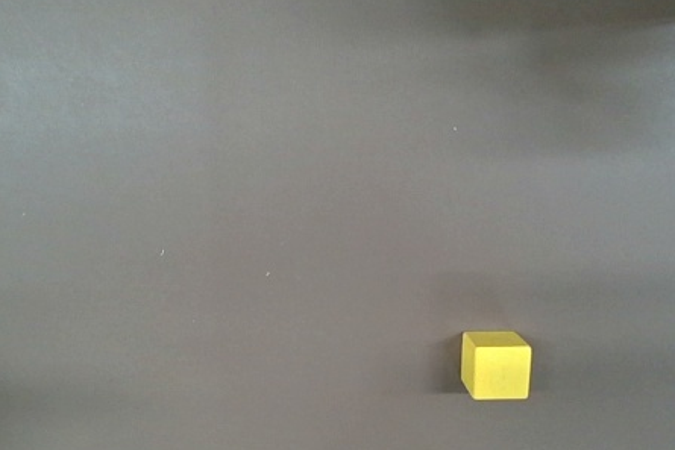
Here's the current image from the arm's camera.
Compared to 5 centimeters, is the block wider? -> yes
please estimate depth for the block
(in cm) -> 51.4 centimeters
